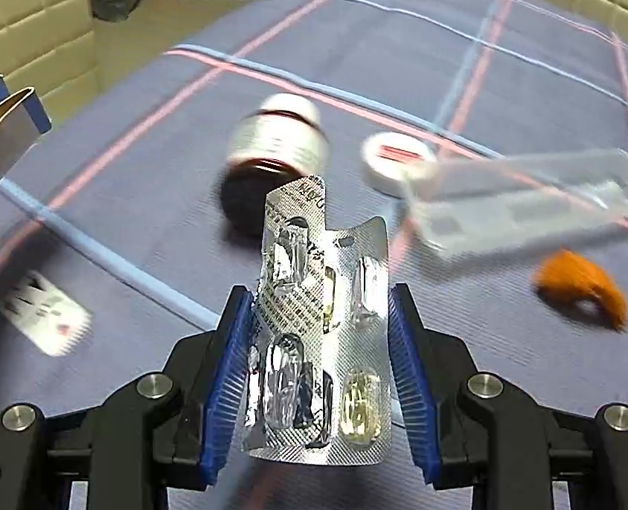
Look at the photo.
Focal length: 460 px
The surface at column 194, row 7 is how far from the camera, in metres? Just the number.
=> 1.912
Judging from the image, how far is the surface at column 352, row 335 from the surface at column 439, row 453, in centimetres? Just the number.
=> 4.4
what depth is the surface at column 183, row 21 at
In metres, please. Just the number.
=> 1.823
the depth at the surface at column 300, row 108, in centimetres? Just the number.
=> 21.4
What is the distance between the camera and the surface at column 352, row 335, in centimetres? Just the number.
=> 10.8
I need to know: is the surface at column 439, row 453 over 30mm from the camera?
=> yes
